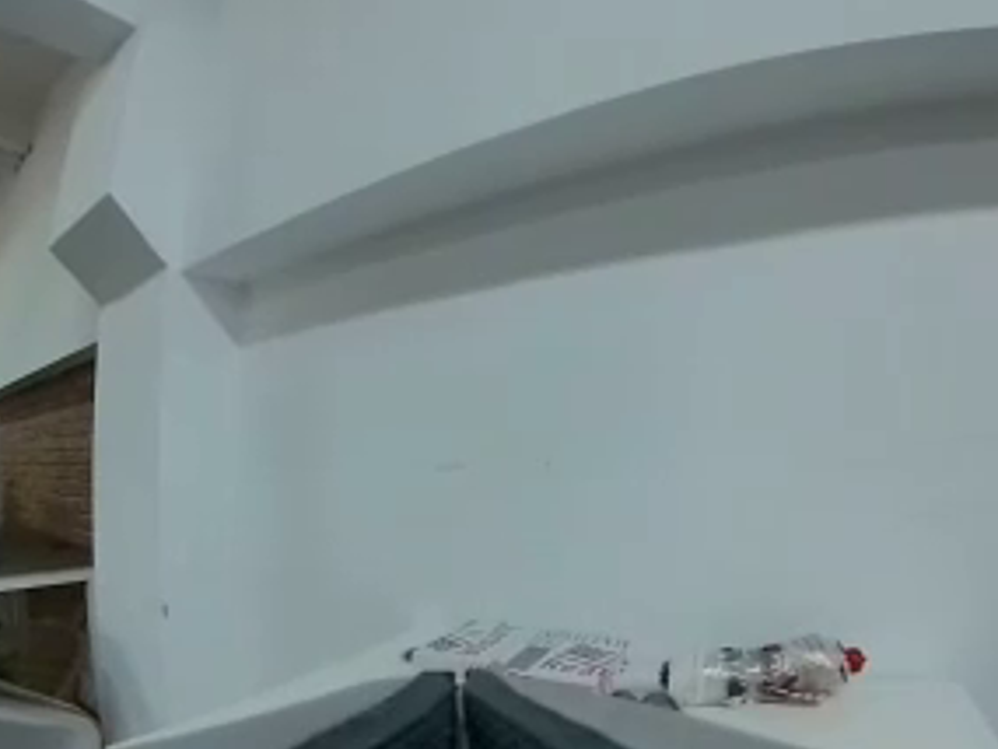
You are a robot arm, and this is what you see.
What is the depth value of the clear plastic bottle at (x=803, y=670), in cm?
49.4

